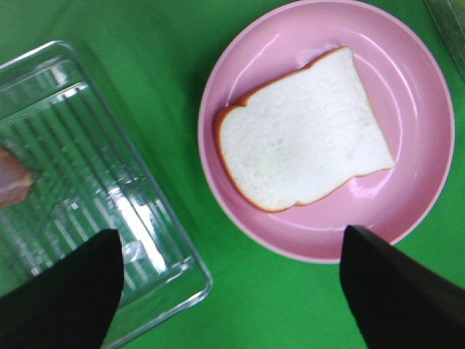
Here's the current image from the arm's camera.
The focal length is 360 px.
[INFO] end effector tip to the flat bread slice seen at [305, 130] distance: 18 centimetres
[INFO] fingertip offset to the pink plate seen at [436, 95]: right: 17 centimetres / up: 2 centimetres / forward: 19 centimetres
